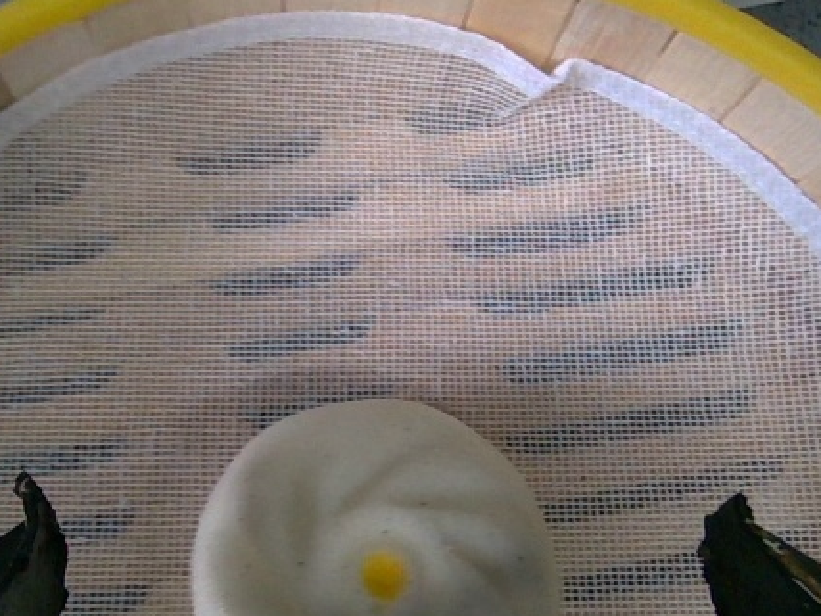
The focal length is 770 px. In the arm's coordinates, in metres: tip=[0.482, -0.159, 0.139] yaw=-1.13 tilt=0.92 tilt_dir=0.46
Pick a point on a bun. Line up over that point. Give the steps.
Bun: at (375, 582)
Going straight down, the gripper lands at: (376, 537)
Gap right in the picture ≈ 0.000 m
Gap up in the picture ≈ -0.005 m
Picture right, in the arm's axes = (cos(yaw), sin(yaw)) = (cos(-1.13), sin(-1.13)) = (0.427, -0.904)
Picture up, in the arm's axes = (-sin(yaw), cos(yaw)) = (0.904, 0.427)
Move = gap right × picture right + gap up × picture up = 0.000 × (0.427, -0.904) + (-0.005) × (0.904, 0.427) = (-0.005, -0.002) m
Target = tip + move = (0.482, -0.159) + (-0.005, -0.002) = (0.477, -0.161) m
Length of the move = √((-0.005)² + (-0.002)²) = 0.005 m
Already lined up (within 0.02 m)? 0.005 < 0.02, so yes
